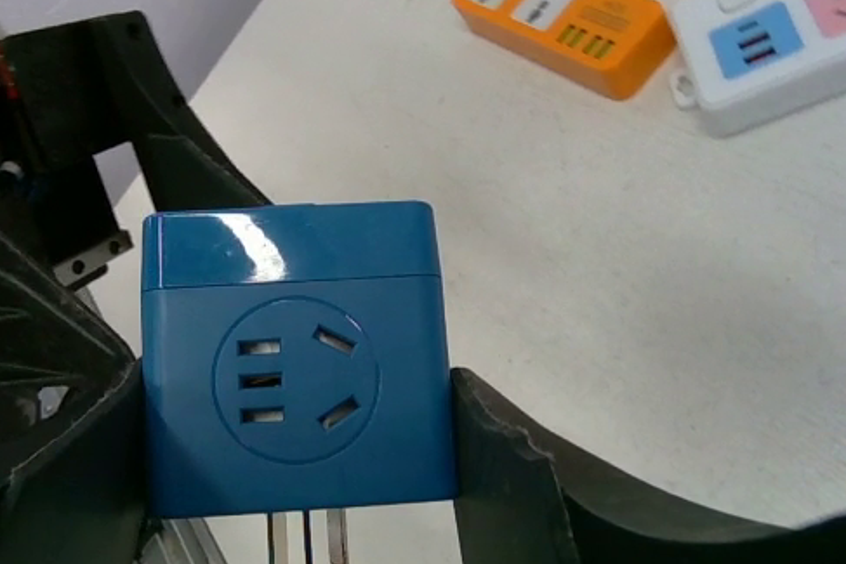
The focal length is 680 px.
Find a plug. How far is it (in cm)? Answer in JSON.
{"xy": [296, 358], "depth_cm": 12.6}
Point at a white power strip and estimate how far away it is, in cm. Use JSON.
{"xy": [791, 33], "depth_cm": 32.2}
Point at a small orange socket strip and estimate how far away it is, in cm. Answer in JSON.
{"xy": [601, 33], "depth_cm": 39.2}
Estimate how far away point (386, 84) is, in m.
0.546
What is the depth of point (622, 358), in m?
0.349
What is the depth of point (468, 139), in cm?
47.0
